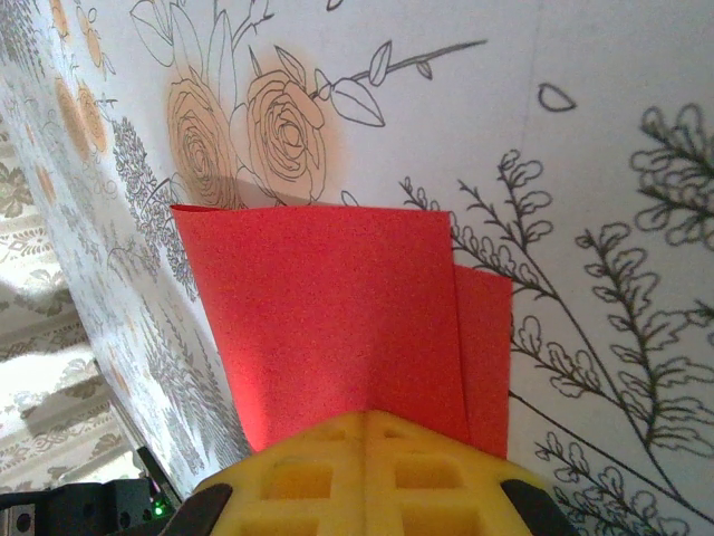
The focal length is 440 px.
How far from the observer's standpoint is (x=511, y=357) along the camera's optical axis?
61 millimetres

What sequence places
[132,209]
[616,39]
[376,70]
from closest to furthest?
1. [616,39]
2. [376,70]
3. [132,209]

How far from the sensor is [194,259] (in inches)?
4.93

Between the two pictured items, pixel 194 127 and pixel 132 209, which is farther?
pixel 132 209

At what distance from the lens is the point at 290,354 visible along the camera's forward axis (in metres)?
0.106

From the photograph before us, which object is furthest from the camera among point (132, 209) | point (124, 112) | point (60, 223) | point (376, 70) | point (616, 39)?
point (60, 223)

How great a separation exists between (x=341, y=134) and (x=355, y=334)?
38 mm

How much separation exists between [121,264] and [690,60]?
0.859ft

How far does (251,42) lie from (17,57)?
283mm

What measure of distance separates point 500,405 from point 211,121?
0.088 metres

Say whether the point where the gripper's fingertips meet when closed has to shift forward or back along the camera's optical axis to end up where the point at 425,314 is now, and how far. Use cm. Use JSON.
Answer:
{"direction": "back", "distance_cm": 2.3}

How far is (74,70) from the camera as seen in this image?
18.0 centimetres

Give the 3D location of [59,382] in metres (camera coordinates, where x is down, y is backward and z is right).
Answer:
(0.165, -0.620, -0.433)

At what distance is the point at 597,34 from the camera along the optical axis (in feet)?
0.132

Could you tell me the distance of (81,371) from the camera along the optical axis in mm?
636

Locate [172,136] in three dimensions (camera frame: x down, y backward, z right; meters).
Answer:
(-0.038, -0.125, -0.054)

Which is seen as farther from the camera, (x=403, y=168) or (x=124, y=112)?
(x=124, y=112)

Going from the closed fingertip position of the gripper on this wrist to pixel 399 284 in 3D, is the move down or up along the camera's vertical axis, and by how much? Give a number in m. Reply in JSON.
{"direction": "up", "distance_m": 0.033}

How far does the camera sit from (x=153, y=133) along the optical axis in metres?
0.135

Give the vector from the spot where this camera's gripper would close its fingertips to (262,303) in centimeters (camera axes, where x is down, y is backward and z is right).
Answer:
(-2.7, -1.3, -2.5)

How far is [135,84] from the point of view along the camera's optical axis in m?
0.132

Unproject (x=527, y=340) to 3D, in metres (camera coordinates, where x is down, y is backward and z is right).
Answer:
(0.010, -0.058, 0.022)

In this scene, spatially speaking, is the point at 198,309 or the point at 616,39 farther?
the point at 198,309

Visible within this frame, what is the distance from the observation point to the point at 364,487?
0.205 ft

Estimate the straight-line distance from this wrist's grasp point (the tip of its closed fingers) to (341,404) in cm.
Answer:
0.9

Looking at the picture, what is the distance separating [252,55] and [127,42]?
0.070 meters
